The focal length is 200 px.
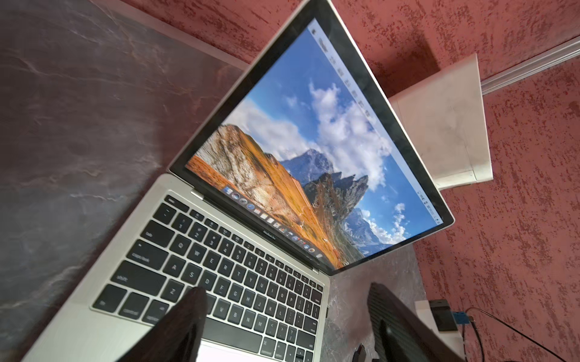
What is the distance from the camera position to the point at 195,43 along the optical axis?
30.2 cm

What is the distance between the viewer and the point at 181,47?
279 millimetres

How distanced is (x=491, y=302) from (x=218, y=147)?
90.9 centimetres

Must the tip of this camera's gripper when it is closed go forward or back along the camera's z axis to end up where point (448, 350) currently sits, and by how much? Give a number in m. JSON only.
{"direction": "back", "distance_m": 0.036}

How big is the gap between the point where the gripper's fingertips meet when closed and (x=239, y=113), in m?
0.15

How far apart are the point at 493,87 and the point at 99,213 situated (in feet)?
3.16

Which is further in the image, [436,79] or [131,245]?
[436,79]

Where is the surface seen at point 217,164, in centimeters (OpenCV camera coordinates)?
(-7.5, -1.5, 21.8)

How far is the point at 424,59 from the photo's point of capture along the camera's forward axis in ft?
1.56

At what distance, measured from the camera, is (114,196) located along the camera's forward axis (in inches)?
7.53

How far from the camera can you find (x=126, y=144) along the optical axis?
0.21 metres

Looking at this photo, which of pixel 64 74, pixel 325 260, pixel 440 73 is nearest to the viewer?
pixel 64 74

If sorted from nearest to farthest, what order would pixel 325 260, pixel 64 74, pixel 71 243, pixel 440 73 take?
pixel 71 243, pixel 64 74, pixel 325 260, pixel 440 73

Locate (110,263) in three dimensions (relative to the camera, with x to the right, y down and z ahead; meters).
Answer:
(-0.152, 0.068, 0.174)

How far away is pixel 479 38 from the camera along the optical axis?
1.450ft

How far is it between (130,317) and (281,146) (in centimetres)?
19.4

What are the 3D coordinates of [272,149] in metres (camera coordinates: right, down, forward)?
(-0.016, -0.029, 0.208)

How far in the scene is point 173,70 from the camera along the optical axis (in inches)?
10.30

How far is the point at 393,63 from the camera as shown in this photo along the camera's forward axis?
0.47m

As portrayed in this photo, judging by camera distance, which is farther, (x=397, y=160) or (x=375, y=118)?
(x=397, y=160)

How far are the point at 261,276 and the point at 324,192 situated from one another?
0.441 ft

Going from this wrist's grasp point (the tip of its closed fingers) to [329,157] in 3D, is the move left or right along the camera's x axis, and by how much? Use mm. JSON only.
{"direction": "right", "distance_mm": 44}

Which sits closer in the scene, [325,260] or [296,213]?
[296,213]

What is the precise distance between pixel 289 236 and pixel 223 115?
18.0 centimetres

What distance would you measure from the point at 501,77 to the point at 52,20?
96.6 centimetres

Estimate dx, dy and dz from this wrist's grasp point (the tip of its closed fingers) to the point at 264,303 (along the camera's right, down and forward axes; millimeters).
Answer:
(-30, 99, 166)

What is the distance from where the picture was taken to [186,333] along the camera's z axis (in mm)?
78
